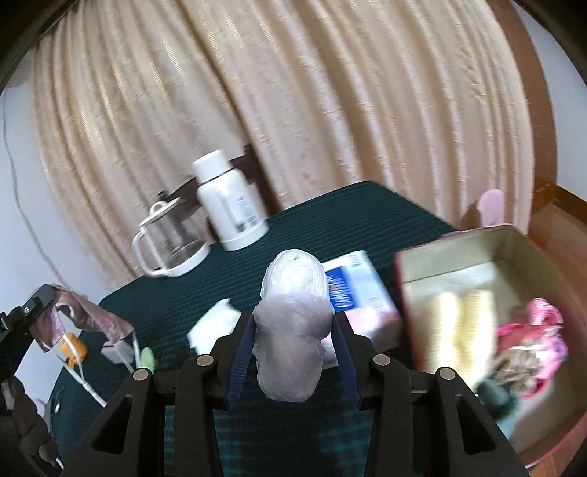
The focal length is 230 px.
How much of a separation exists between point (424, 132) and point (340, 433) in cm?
85.6

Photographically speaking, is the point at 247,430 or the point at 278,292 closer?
the point at 278,292

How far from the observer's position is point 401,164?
2.246 feet

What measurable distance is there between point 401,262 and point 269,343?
178 mm

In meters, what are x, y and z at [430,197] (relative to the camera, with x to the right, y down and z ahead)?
(0.531, -0.239, 0.749)

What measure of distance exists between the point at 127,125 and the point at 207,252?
628 mm

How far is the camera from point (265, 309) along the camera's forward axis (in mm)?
107

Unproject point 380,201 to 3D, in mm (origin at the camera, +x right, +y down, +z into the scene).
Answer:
(198, -131, 484)

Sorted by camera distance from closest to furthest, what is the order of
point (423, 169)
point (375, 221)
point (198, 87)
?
point (375, 221) < point (198, 87) < point (423, 169)

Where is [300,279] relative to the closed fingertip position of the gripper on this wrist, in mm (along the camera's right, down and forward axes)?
(2, -26, -12)

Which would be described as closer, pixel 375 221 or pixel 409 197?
pixel 375 221

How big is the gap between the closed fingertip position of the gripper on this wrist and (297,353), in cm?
3.2

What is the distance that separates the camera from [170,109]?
58.7cm

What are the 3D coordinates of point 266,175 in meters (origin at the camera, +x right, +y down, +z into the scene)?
(-0.095, -0.277, 0.712)

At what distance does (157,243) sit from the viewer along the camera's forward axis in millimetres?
524

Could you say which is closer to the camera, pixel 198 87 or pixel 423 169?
pixel 198 87

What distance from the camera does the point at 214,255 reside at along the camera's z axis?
1.893 ft

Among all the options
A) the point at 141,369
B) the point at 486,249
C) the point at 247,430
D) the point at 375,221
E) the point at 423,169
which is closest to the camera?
the point at 141,369

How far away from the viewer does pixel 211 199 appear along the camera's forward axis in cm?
49.0

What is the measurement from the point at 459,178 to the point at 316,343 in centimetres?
102.0

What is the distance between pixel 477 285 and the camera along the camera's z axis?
0.695 feet

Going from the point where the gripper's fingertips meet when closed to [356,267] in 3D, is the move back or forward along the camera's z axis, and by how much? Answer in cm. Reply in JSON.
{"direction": "forward", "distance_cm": 12.7}

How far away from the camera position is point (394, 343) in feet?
0.664

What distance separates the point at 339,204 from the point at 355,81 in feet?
1.400

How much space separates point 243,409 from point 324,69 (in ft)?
2.776

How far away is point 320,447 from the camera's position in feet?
0.487

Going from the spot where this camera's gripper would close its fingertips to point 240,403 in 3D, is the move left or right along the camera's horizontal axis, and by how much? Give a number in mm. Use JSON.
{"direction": "left", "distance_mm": 62}
